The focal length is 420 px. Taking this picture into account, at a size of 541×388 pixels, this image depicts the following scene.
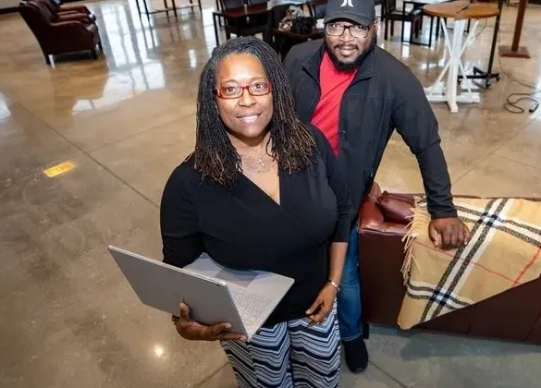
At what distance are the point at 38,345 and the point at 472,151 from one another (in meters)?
3.49

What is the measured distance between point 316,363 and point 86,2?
41.6ft

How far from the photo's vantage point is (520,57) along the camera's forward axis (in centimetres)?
575

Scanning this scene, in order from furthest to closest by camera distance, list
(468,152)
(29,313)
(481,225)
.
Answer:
(468,152) → (29,313) → (481,225)

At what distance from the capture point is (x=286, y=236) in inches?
46.6

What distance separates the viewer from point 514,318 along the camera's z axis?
1820 mm

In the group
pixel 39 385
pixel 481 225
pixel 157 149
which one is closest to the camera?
pixel 481 225

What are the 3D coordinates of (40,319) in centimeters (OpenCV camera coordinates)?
(-124, 69, 261)

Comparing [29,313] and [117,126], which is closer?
[29,313]

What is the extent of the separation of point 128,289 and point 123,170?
1.57 metres

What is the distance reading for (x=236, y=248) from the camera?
1198 millimetres

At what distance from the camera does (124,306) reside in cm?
260

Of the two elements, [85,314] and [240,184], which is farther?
[85,314]

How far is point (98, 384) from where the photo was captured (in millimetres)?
2199

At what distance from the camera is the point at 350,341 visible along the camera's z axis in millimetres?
1998

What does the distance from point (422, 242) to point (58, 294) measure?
7.19 ft

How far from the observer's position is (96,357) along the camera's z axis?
7.64 feet

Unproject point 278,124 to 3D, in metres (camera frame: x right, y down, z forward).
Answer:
(0.03, -0.20, 1.18)

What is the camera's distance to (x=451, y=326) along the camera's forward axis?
78.0 inches

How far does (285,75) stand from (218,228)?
473 mm

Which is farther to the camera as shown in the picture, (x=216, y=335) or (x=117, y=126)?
(x=117, y=126)

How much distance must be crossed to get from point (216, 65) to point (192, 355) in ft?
5.35

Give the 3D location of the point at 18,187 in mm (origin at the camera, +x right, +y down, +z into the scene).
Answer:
(-2059, -70, 3943)
